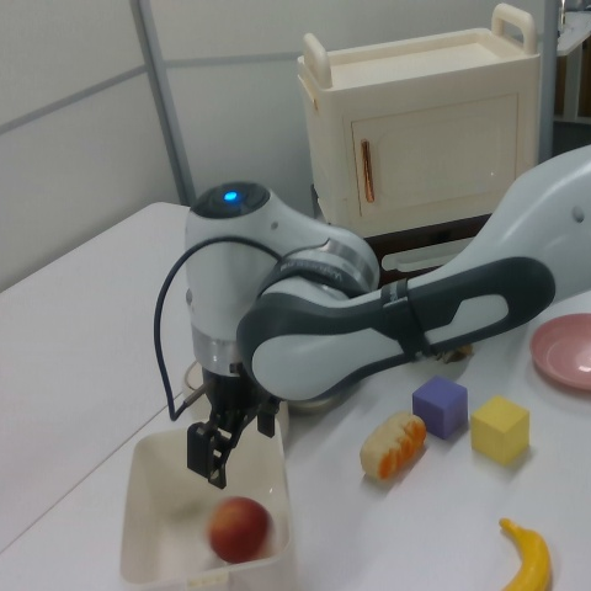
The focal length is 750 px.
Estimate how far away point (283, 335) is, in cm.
57.9
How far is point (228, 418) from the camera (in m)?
0.780
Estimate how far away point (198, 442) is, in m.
0.764
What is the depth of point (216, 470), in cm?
80.9
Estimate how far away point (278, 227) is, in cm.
64.8
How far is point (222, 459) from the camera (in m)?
0.800
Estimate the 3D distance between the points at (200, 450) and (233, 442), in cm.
3.9
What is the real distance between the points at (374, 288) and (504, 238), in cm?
16.2
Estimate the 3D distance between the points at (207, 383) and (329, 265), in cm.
21.3
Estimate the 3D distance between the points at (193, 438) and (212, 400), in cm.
4.3
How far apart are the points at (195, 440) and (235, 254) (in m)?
0.228
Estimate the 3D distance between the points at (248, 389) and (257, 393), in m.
0.015
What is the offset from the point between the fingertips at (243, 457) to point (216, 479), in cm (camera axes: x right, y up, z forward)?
-2.1, -1.3, -5.2
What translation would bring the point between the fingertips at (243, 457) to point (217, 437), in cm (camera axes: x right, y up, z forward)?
-1.7, 3.5, -6.4
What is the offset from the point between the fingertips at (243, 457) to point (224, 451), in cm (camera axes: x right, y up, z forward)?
-0.8, 2.2, -7.2
